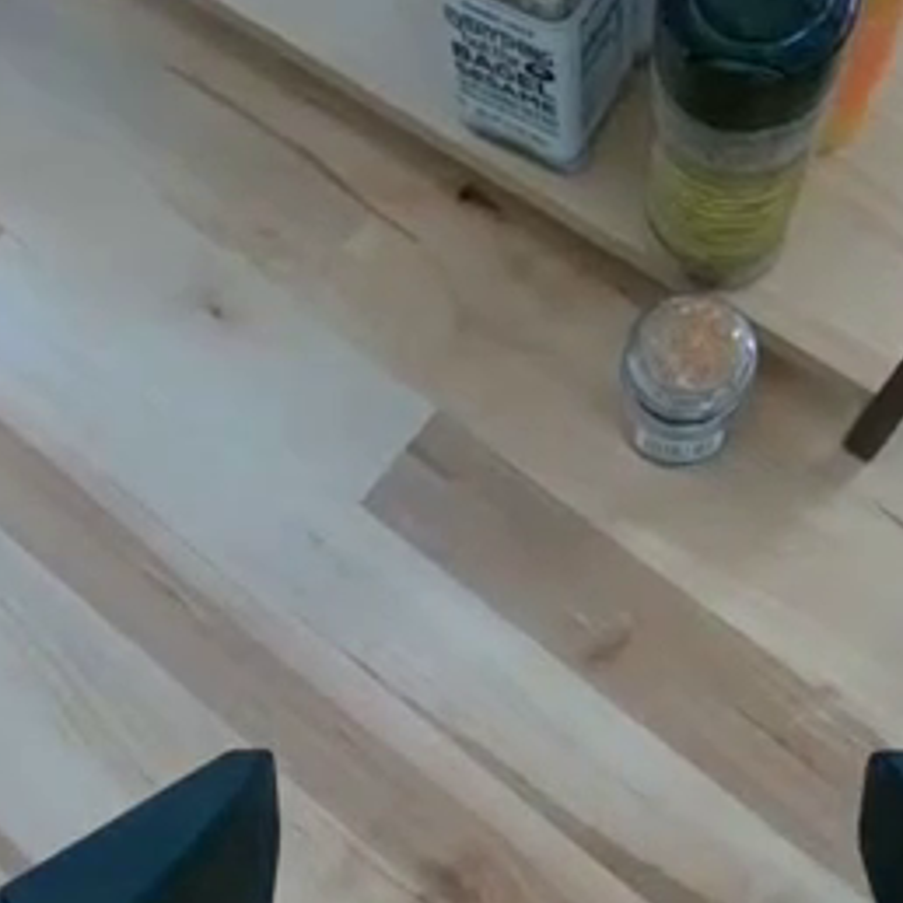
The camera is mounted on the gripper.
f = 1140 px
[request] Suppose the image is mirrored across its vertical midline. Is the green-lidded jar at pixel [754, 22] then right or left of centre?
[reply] left
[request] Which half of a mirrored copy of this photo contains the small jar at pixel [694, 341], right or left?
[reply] left
